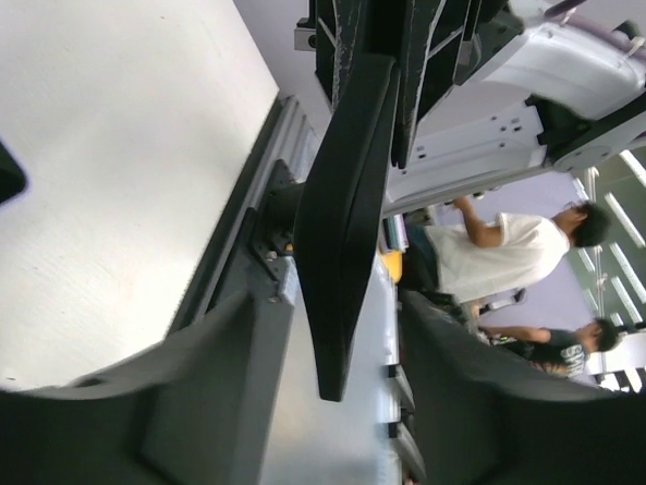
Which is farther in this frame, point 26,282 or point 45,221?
point 45,221

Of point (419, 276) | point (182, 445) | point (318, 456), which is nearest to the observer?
point (182, 445)

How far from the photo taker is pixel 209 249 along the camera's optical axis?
0.443 metres

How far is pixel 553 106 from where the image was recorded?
0.431 meters

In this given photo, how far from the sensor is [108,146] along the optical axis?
1.147 ft

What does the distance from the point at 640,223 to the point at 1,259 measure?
192.65 inches

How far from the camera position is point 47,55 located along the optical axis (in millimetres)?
317

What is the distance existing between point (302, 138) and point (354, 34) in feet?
2.152

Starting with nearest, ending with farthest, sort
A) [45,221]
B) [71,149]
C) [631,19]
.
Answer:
[45,221], [71,149], [631,19]

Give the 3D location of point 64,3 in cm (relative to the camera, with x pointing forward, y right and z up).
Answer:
(34.5, -20.6, 19.1)

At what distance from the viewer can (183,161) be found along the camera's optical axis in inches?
17.24

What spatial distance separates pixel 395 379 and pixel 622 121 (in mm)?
658

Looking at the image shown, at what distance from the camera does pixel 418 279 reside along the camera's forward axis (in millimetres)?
2330

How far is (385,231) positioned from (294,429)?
2.347 feet

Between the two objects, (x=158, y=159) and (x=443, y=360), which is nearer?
(x=443, y=360)

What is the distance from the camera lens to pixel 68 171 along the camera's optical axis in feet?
1.009

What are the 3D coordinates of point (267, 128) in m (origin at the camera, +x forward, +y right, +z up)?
(0.656, -0.084, 0.174)

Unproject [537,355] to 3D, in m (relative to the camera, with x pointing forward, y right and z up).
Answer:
(2.909, 1.492, -0.787)

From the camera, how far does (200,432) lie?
89 mm

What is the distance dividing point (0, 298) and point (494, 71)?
0.357 metres

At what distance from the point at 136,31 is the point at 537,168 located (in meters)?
0.440

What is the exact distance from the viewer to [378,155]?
10.5 centimetres

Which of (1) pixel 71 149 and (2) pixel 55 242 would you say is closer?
(2) pixel 55 242
